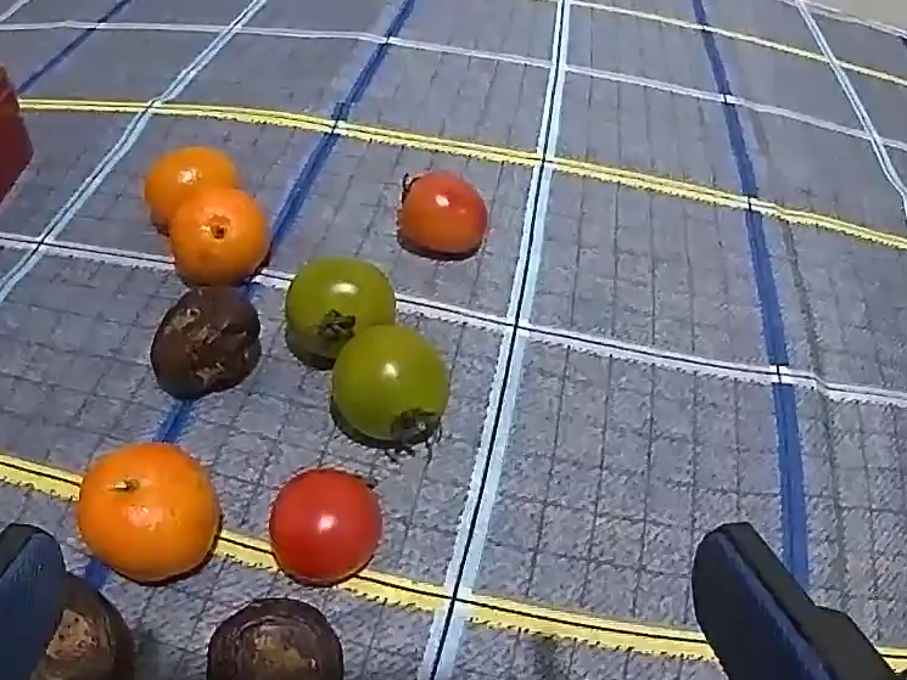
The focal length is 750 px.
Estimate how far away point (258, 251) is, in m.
0.281
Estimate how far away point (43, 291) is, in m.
0.288
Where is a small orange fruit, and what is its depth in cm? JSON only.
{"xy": [151, 516], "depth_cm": 18.9}
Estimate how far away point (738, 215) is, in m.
0.323
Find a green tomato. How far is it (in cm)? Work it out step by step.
Position in the image: (387, 378)
Endpoints: (390, 325), (390, 445)
Span in pixels = 445 - 325 = 120 px
True span ≈ 3.7 cm
Depth = focal length * true span / span in pixels = 750 * 3.7 / 120 = 23.1 cm
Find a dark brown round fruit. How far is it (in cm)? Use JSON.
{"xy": [273, 653], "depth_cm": 17.1}
